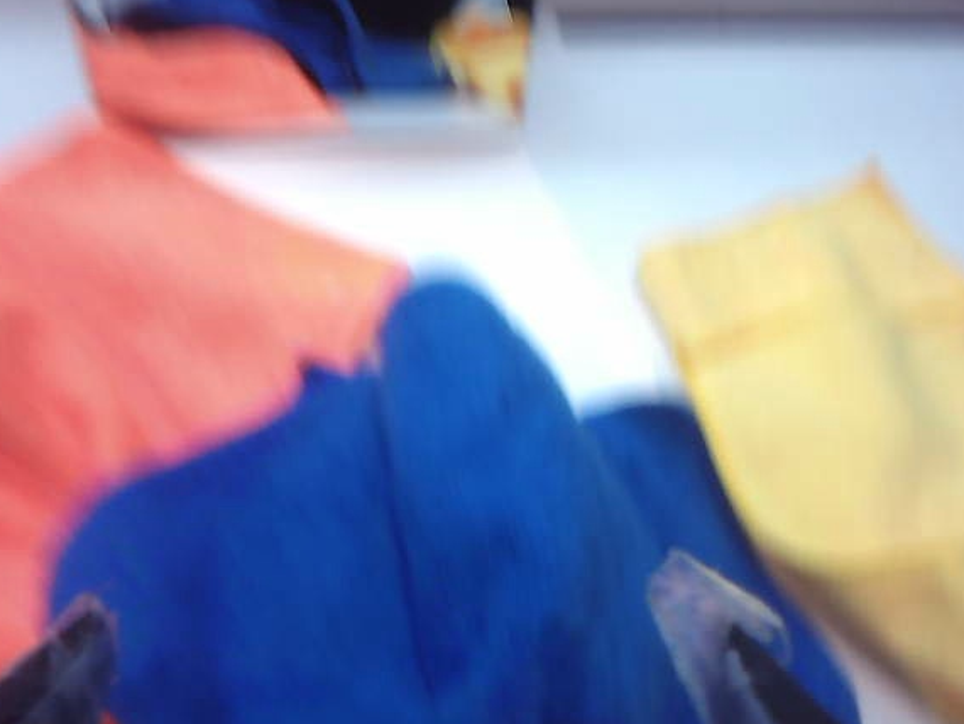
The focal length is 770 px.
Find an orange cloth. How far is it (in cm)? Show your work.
Position in the image: (212, 78)
Edges: (211, 27), (211, 131)
Size in pixels = 131 - 27 = 104 px
Actual size ≈ 4.4 cm
Distance from the camera = focal length * actual size / size in pixels = 770 * 4.4 / 104 = 32.6 cm
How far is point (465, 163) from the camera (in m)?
0.38
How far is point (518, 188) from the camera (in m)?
0.38
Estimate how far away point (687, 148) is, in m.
0.42
